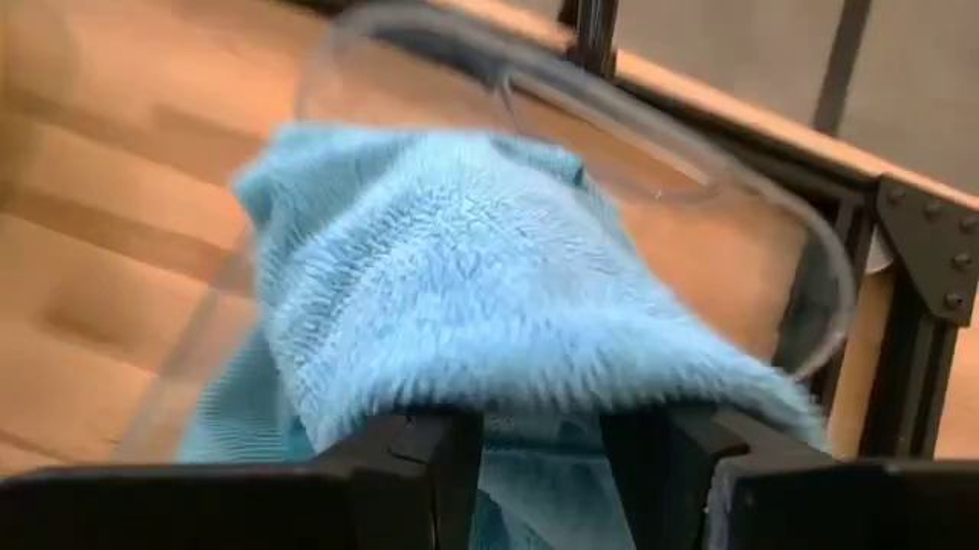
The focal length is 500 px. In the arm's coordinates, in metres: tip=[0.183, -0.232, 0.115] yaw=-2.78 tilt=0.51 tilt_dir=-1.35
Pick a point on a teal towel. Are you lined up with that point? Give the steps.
Teal towel: pixel (490, 291)
Where the gripper would land: (545, 361)
Gap right in the image ≈ -0.013 m
Gap up in the image ≈ 0.013 m
Image right, in the arm's axes = (cos(yaw), sin(yaw)) = (cos(-2.78), sin(-2.78)) = (-0.935, -0.354)
Image up, in the arm's axes = (-sin(yaw), cos(yaw)) = (0.354, -0.935)
Move = gap right × image right + gap up × image up = -0.013 × (-0.935, -0.354) + 0.013 × (0.354, -0.935) = (0.017, -0.008) m
Target = tip + move = (0.183, -0.232) + (0.017, -0.008) = (0.200, -0.240) m
Distance to move = √(0.017² + (-0.008)²) = 0.019 m
Lined up (within 0.02 m)? 0.019 < 0.02, so yes
